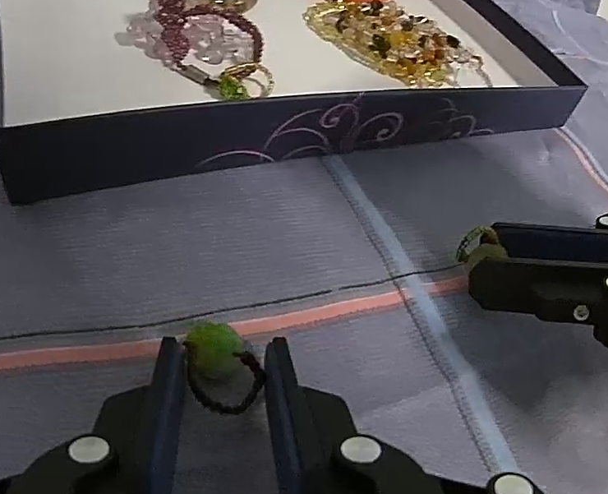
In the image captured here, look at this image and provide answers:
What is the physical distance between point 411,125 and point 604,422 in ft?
0.467

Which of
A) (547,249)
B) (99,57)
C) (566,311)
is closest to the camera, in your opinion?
(566,311)

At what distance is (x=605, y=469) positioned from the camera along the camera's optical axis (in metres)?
0.144

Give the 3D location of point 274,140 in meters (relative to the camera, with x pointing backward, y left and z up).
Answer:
(-0.175, 0.010, 0.038)

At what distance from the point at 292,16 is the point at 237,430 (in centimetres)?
22.5

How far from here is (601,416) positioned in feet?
0.516

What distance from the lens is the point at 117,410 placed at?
0.301 feet

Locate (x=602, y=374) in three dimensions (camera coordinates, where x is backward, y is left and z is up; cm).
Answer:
(-16.9, -11.9, -5.0)

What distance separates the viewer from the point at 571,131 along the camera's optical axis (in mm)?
278

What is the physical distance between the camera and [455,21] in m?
0.328

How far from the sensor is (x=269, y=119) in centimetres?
16.6

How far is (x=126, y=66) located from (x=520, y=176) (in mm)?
190

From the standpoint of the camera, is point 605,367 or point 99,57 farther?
point 99,57

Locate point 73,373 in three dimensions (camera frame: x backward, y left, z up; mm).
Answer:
(-118, 58, -33)

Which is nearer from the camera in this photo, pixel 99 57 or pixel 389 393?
pixel 389 393

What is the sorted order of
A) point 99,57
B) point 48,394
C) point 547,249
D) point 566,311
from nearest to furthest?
point 48,394 → point 566,311 → point 547,249 → point 99,57

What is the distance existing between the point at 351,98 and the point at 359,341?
0.276 feet

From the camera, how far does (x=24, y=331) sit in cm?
11.9

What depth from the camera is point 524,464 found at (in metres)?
0.139

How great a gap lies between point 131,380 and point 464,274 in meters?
0.121

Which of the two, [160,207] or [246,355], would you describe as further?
[160,207]

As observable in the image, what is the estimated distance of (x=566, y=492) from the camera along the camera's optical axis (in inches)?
5.33

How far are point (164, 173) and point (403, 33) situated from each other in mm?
158
